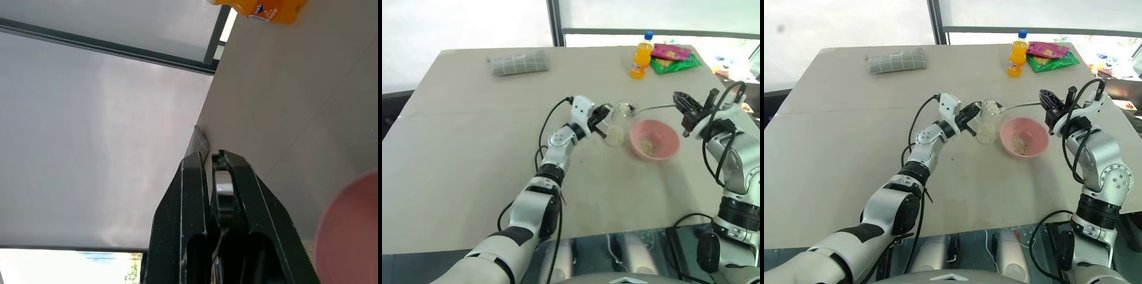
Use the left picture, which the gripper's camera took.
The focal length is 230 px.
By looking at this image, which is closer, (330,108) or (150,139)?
(330,108)

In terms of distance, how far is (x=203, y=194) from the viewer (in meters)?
0.066

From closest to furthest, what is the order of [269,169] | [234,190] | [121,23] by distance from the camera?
[234,190] → [269,169] → [121,23]

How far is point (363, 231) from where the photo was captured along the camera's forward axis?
0.551 feet

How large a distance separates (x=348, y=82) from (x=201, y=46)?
0.613 metres

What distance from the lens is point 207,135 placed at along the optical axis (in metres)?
0.638

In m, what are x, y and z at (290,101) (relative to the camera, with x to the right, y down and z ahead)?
(0.144, -0.054, 0.318)

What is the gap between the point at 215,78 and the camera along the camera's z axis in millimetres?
627

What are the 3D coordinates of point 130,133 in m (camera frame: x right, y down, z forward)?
(-0.250, -0.031, 1.044)

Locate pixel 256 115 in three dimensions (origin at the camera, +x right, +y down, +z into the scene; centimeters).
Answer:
(12.3, -4.2, 40.1)

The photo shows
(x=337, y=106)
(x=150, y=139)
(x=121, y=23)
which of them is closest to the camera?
(x=337, y=106)

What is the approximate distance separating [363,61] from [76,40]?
793 millimetres

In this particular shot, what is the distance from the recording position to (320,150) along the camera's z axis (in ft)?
0.840

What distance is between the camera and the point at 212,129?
0.611m

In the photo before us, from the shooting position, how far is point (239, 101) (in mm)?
469

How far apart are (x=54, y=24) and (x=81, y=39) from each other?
0.270 ft

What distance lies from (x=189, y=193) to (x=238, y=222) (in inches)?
0.61

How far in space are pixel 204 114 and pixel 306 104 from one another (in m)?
0.419

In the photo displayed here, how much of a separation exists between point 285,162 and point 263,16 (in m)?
0.206

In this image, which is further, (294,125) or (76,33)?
(76,33)

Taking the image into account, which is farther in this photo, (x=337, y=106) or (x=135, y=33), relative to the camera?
(x=135, y=33)

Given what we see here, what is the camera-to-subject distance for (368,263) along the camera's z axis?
6.52 inches

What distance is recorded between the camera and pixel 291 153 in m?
0.303
